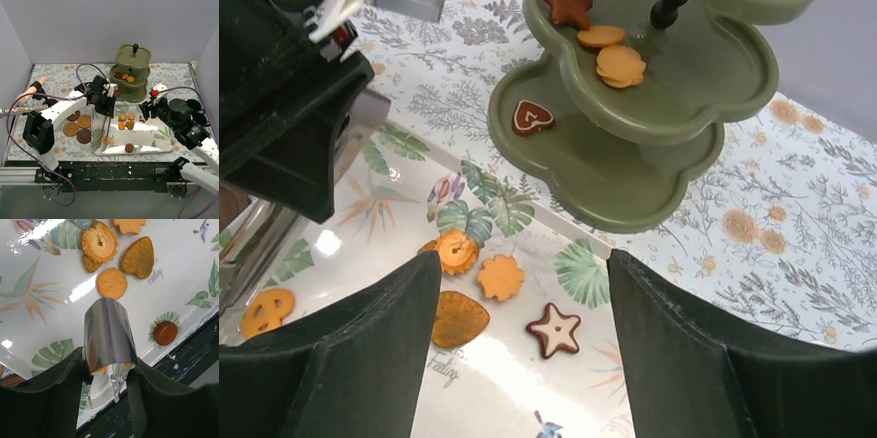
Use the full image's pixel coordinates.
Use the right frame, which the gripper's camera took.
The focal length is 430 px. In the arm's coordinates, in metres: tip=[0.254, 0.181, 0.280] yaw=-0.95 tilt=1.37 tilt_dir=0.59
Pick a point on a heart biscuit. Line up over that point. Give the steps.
Heart biscuit: pixel (529, 116)
Where the gripper would land: (491, 365)
Gap right in the picture ≈ 0.033 m
Gap up in the picture ≈ 0.269 m
Picture right, in the arm's axes = (cos(yaw), sin(yaw)) = (cos(-0.95), sin(-0.95)) = (0.582, -0.813)
Picture up, in the arm's axes = (-sin(yaw), cos(yaw)) = (0.813, 0.582)
Move = gap right * picture right + gap up * picture up = 0.033 * (0.582, -0.813) + 0.269 * (0.813, 0.582) = (0.238, 0.130) m
Target = tip + move = (0.254, 0.181) + (0.238, 0.130) = (0.492, 0.311) m
Distance to move = sqrt(0.238^2 + 0.130^2) = 0.271 m
Already lined up (within 0.02 m)? 0.271 >= 0.02, so no
